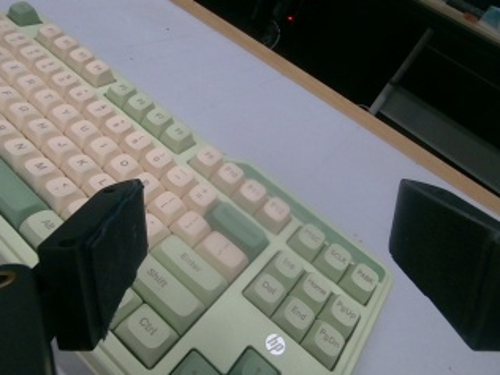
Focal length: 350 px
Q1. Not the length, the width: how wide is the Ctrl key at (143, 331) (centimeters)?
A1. around 2.2 centimeters

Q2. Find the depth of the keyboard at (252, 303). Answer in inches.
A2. around 7.1 inches

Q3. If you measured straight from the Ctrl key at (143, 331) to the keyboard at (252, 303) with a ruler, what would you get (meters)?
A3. around 0.058 meters

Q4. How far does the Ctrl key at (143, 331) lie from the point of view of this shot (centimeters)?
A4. around 14.8 centimeters

